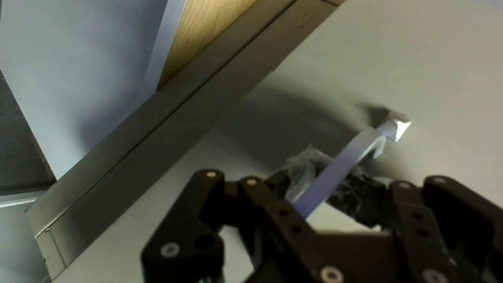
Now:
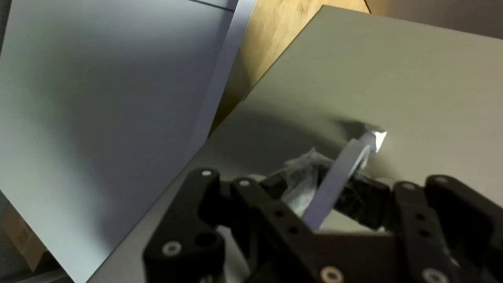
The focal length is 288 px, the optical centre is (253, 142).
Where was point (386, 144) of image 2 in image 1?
moved
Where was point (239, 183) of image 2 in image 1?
on the gripper
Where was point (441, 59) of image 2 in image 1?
out of view
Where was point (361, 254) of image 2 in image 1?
on the gripper
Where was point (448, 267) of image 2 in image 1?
on the gripper
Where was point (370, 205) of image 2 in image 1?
on the gripper
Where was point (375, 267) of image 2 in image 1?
on the gripper
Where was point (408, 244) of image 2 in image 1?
on the gripper
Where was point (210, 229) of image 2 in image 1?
on the gripper
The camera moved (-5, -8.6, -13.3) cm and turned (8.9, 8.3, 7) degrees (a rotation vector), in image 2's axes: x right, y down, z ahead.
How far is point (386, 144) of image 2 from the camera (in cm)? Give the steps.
In image 1: it moved, so can't triangulate
Depth by eye ≈ 18.8 cm
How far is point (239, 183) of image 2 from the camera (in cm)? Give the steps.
In image 1: it moves with the camera, so can't triangulate
Depth by eye ≈ 12.2 cm
